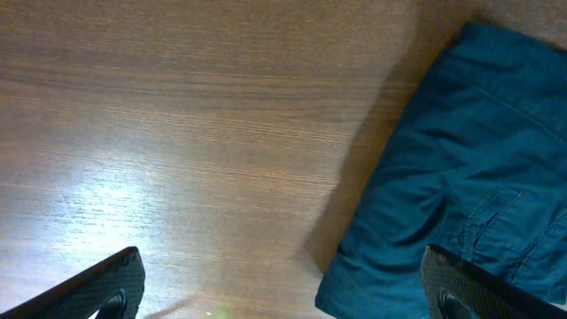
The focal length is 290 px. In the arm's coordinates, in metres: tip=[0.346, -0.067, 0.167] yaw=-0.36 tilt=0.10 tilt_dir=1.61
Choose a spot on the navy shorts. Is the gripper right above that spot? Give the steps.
Navy shorts: pixel (465, 191)
Where the gripper would land: (291, 127)
Gap right in the image ≈ 0.152 m
Gap up in the image ≈ -0.046 m
Image right, in the arm's axes = (cos(yaw), sin(yaw)) = (cos(-0.36), sin(-0.36)) = (0.936, -0.352)
Image up, in the arm's axes = (-sin(yaw), cos(yaw)) = (0.352, 0.936)
Move = gap right × image right + gap up × image up = 0.152 × (0.936, -0.352) + (-0.046) × (0.352, 0.936) = (0.126, -0.097) m
New position = tip + move = (0.346, -0.067) + (0.126, -0.097) = (0.472, -0.164) m
Length of the move = √(0.126² + (-0.097)²) = 0.159 m
Lined up (within 0.02 m)? 0.159 ≥ 0.02, so no
